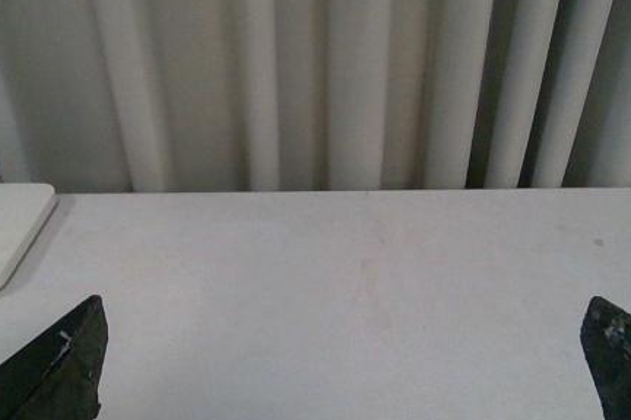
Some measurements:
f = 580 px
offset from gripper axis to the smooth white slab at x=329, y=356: Right 0.022 m / down 0.241 m.
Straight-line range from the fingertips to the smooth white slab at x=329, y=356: 0.324 m.
